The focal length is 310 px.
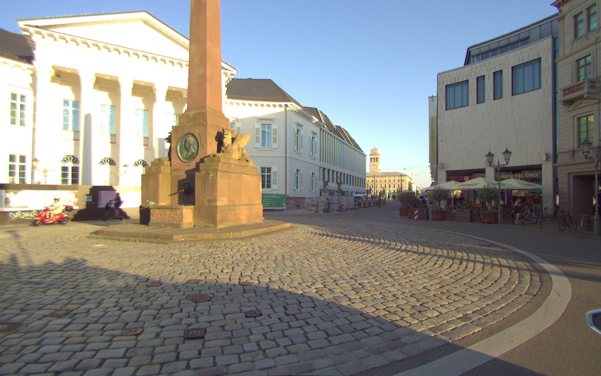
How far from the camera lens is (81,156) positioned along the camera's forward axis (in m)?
26.9

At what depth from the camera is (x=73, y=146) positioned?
29.5 meters

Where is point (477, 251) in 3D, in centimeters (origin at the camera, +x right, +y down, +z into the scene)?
(461, 156, 815)

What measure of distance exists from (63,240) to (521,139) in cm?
3161

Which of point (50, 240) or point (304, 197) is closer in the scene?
point (50, 240)

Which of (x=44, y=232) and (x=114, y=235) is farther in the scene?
(x=44, y=232)

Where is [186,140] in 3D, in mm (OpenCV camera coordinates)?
(-4281, -1758, 11371)

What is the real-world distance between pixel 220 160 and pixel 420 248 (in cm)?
683

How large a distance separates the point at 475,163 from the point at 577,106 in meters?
8.65

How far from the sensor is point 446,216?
73.2 ft

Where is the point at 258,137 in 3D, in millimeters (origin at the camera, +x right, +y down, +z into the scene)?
(-5576, -6305, 38595)

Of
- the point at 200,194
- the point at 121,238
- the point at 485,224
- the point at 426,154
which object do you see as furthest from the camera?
the point at 426,154

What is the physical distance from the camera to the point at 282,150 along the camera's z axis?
39.0 m

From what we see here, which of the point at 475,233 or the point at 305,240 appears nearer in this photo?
the point at 305,240

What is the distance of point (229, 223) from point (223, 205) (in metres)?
0.64

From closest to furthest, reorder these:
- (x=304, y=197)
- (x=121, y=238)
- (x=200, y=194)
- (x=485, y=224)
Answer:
(x=121, y=238)
(x=200, y=194)
(x=485, y=224)
(x=304, y=197)

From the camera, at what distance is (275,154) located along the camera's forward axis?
38.9m

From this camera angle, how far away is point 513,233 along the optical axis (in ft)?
40.6

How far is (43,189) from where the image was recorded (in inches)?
820

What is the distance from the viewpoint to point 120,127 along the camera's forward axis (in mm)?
28466

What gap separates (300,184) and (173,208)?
32.8 m

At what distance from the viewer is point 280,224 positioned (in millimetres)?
11943

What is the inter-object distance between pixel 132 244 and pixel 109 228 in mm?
2257
